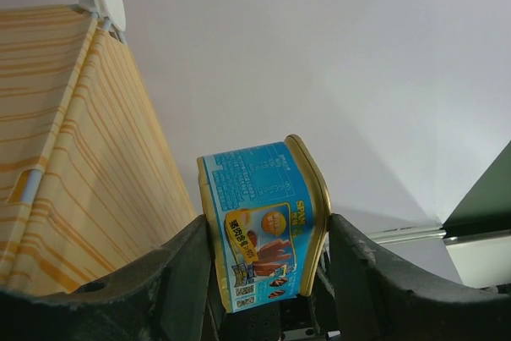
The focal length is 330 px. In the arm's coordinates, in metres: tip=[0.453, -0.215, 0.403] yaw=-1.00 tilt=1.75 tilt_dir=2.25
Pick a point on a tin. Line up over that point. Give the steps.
Tin: at (257, 223)
Where the gripper would land: (74, 252)
Offset right in the image: about 0.010 m
Offset up in the image: about -0.012 m, ignoring height (the point only appears above the landing spot because of the viewpoint)
Image right, in the arm's axes = (cos(yaw), sin(yaw)) = (cos(-1.00), sin(-1.00)) = (0.540, -0.841)
Image up, in the arm's axes = (-sin(yaw), cos(yaw)) = (0.841, 0.540)
Move = offset right * image right + offset up * image up = 0.010 * (0.540, -0.841) + (-0.012) * (0.841, 0.540) = (-0.005, -0.015) m
Target = tip + move = (0.453, -0.215) + (-0.005, -0.015) = (0.448, -0.230) m
Length of the move = sqrt((-0.005)^2 + (-0.015)^2) = 0.016 m
Lined up before the move (within 0.02 m)? 0.016 < 0.02, so yes
